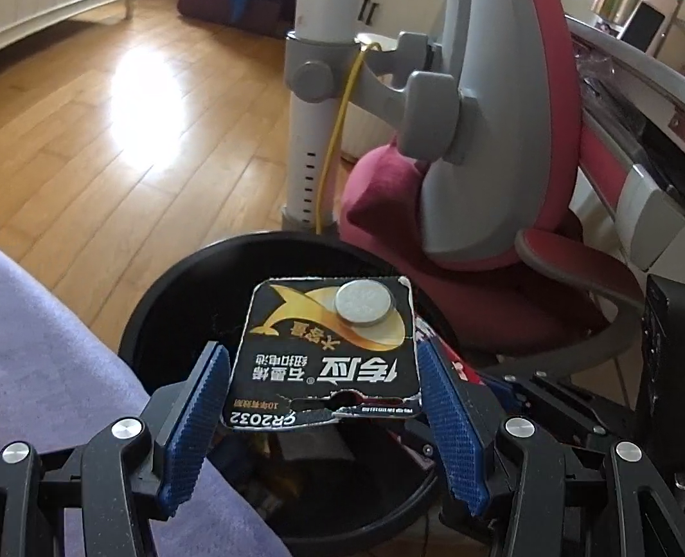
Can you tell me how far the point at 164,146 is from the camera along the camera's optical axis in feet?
3.523

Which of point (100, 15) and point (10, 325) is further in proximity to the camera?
point (100, 15)

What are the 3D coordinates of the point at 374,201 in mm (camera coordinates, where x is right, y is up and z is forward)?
(38, 89, 455)

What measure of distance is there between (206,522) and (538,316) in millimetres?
444

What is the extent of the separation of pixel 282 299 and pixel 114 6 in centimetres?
284.5

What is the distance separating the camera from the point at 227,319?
374mm

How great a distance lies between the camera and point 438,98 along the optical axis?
0.346 metres

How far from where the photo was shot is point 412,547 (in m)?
0.580

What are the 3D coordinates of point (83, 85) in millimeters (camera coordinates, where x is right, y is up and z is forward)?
(-993, 734, 1157)

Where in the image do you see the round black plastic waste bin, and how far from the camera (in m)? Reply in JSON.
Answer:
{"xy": [174, 290], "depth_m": 0.300}

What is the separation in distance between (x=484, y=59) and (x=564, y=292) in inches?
11.04

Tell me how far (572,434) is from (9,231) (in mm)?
1054

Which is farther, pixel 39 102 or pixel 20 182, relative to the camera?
pixel 39 102

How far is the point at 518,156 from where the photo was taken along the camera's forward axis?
1.023 feet

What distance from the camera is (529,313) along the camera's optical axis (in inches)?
17.61

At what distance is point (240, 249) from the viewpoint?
338mm

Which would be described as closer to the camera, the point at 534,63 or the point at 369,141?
the point at 534,63

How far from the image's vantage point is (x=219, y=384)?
105mm
